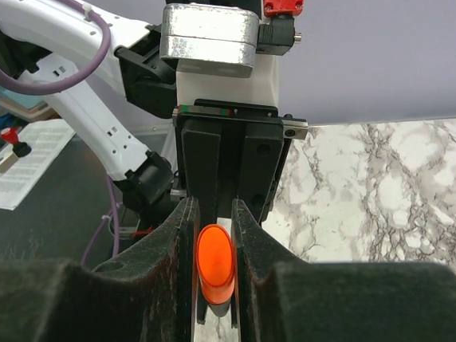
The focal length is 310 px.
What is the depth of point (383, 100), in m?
0.699
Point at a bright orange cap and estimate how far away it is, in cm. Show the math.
Location: (214, 262)
Edge pixels: (211, 225), (218, 303)
Span in the image = √((218 − 211)² + (303 − 225)²) = 78 px
Real span ≈ 3.3 cm
Depth = focal length × real span ÷ span in the image = 310 × 3.3 ÷ 78 = 13.1 cm
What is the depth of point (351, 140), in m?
0.655
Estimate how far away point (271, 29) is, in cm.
13.7
